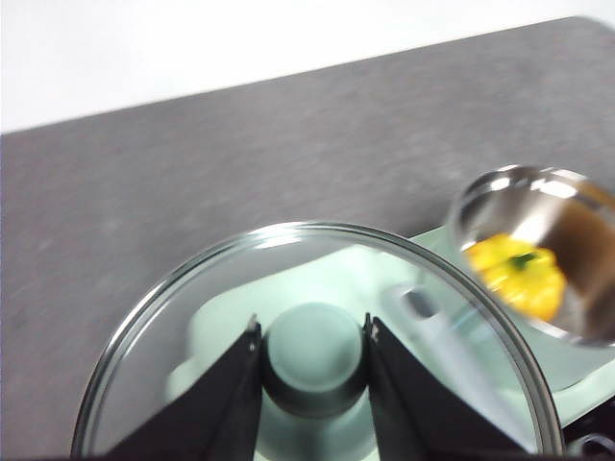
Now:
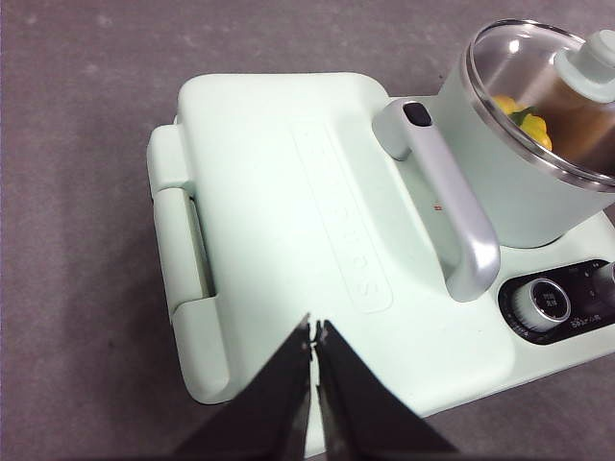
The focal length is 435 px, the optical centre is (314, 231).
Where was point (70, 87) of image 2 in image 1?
[92, 303]
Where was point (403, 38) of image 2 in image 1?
[390, 158]
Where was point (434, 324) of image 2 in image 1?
out of view
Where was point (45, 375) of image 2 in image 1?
out of view
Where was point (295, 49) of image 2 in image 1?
[291, 200]
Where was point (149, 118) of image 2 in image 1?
hidden
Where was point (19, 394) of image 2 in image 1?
out of view
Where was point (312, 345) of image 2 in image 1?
on the gripper
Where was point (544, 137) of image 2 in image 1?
[552, 275]
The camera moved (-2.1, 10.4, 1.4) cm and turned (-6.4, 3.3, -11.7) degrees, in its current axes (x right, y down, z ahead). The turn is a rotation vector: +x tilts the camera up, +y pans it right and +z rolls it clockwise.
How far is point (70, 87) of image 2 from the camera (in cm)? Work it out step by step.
In image 1: (92, 303)
Lens distortion: small
Corrected for the turn = (92, 303) rotated by (6.4, -3.3, 11.7) degrees = (56, 206)
Parallax in y = 206 − 87 = 119 px
Pixels from centre = 206 − 231 = -25 px
Depth = (focal length × move down − pixels from centre × move ahead) ÷ parallax = (435 × 10.4 − (-25) × 1.4) ÷ 119 = (4524 − (-35)) ÷ 119 = 4559 ÷ 119 = 38.3 cm
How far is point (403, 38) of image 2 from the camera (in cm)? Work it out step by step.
In image 1: (390, 158)
Lens distortion: small
Corrected for the turn = (390, 158) rotated by (6.4, -3.3, 11.7) degrees = (384, 123)
Parallax in y = 123 − 38 = 85 px
Pixels from centre = 123 − 231 = -108 px
Depth = (focal length × move down − pixels from centre × move ahead) ÷ parallax = (435 × 10.4 − (-108) × 1.4) ÷ 85 = (4524 − (-151.2)) ÷ 85 = 4675.2 ÷ 85 = 55.0 cm
